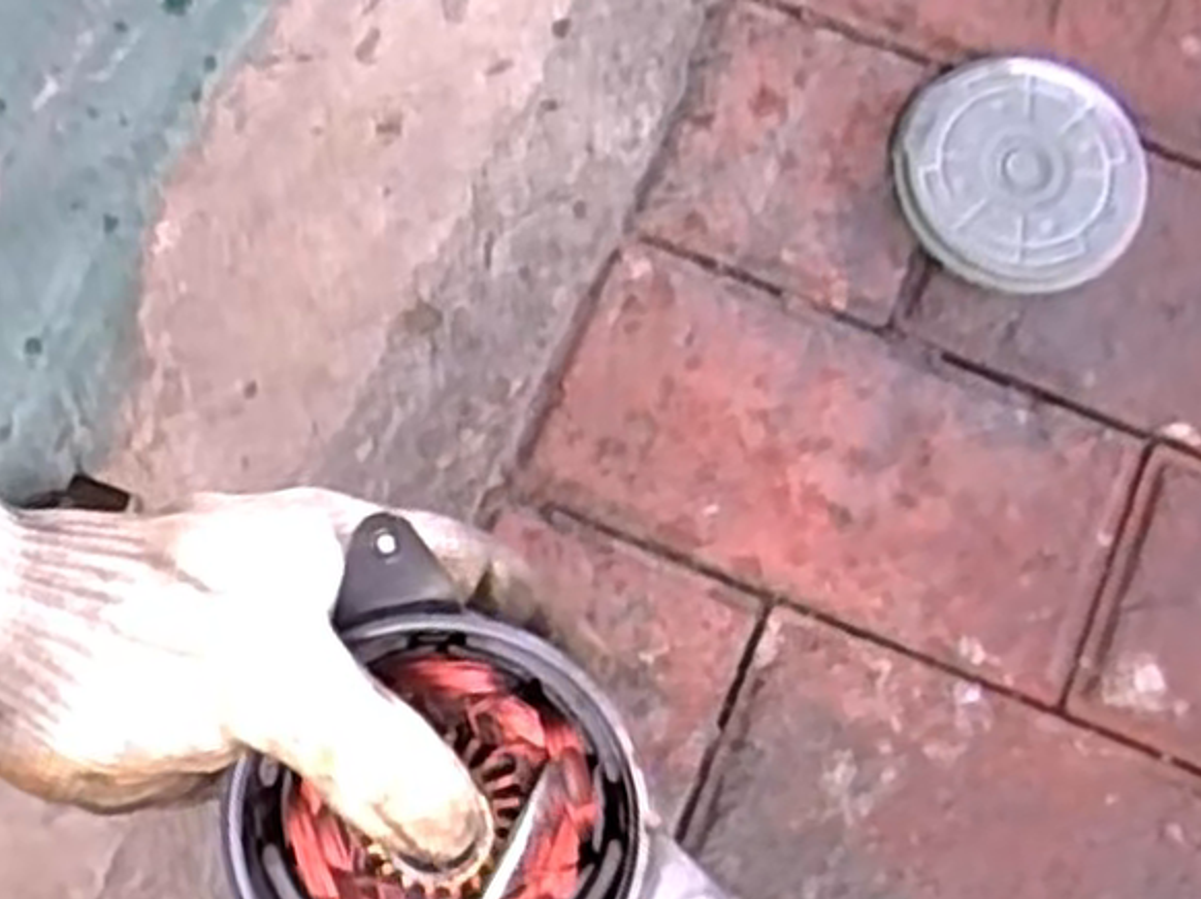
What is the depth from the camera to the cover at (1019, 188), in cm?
58.5
